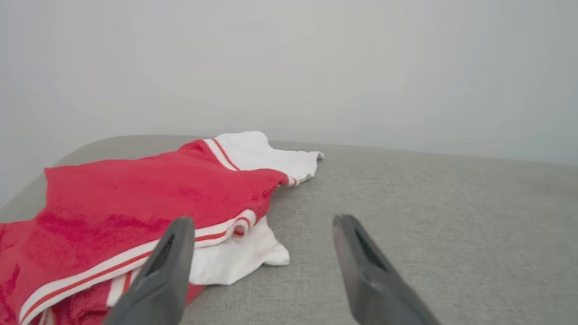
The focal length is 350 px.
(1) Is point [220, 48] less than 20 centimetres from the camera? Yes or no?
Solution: No.
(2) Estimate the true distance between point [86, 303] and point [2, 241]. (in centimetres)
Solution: ~12.8 centimetres
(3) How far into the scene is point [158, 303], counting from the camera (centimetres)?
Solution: 7.7 centimetres, roughly.
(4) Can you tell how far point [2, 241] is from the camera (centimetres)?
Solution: About 26.0 centimetres from the camera.
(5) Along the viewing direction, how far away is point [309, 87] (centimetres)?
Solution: 58.5 centimetres.
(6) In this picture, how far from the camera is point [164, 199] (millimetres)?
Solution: Estimated at 252 millimetres.
